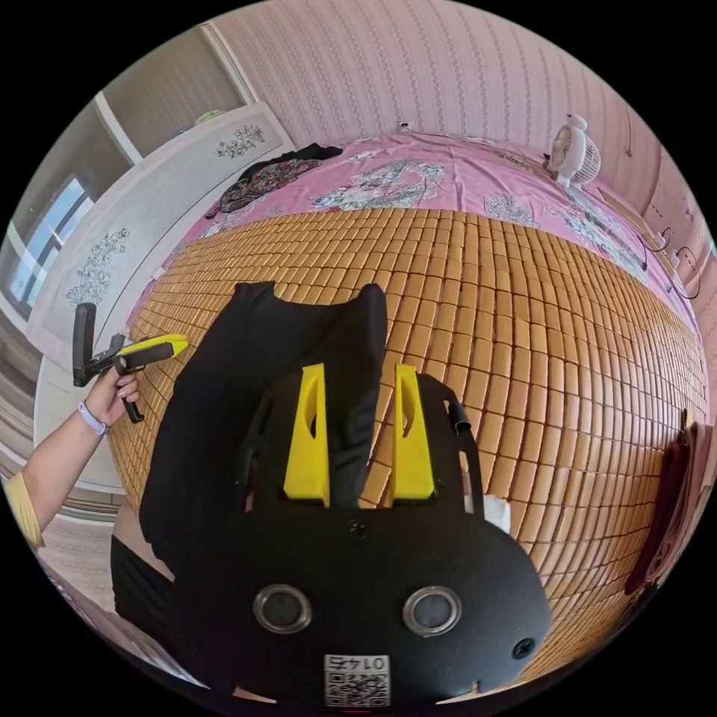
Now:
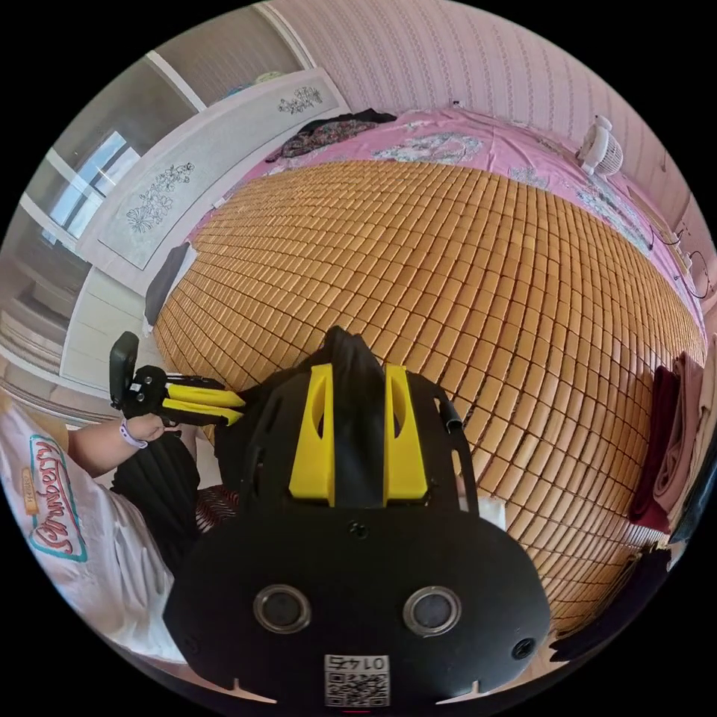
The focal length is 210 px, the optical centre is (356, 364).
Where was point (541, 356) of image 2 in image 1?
[549, 527]
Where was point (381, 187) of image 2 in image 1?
[321, 261]
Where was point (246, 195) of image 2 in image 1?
[181, 267]
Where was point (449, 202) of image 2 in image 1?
[417, 281]
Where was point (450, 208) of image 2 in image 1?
[421, 291]
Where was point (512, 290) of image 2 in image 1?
[520, 440]
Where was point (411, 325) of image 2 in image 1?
hidden
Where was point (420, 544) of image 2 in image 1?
on the gripper
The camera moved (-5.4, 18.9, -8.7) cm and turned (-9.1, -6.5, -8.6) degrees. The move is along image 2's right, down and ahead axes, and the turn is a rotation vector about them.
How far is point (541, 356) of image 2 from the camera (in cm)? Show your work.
In image 1: (549, 527)
Lens distortion: too large to triangulate
Depth by eye ≈ 21.2 cm
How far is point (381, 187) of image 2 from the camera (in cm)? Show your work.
In image 1: (321, 261)
Lens distortion: too large to triangulate
Depth by eye ≈ 40.6 cm
